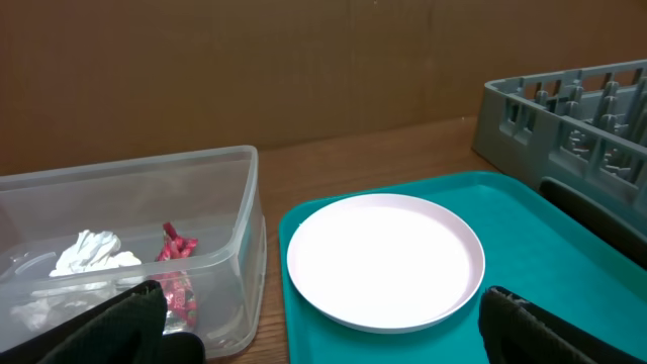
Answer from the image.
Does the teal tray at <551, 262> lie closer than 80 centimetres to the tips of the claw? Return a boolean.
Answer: True
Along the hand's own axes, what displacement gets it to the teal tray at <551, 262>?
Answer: Right: 21.8 centimetres, then down: 13.3 centimetres, then forward: 17.6 centimetres
